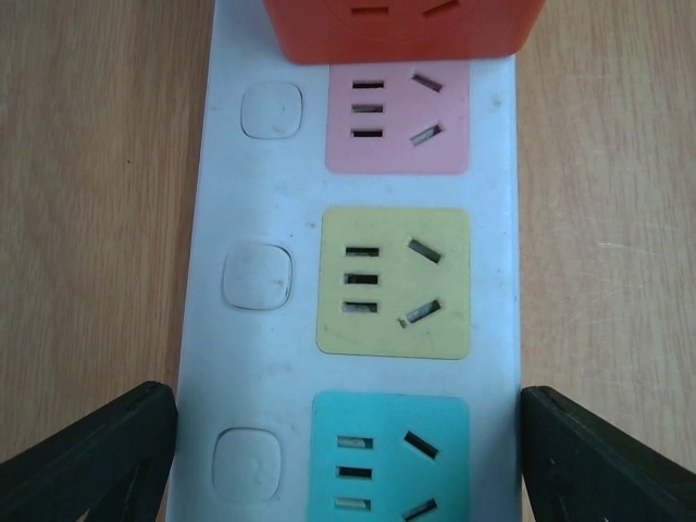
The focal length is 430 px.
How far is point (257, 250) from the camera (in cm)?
10.0
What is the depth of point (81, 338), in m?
0.131
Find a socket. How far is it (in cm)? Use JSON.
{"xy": [395, 263], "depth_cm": 9.6}
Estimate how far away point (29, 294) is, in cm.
13.5
